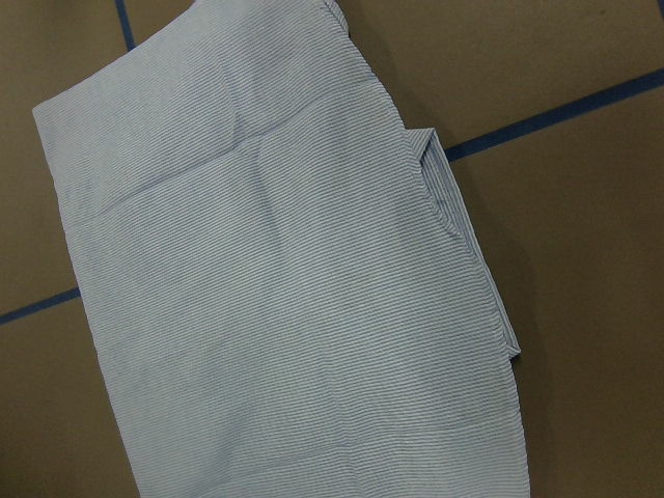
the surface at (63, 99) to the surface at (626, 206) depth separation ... 184 millimetres
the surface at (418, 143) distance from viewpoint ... 340 millimetres
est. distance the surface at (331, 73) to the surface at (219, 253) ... 176 millimetres
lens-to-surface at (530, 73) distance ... 319 millimetres
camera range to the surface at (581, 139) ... 308 millimetres
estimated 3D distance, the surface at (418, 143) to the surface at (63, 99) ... 371 millimetres
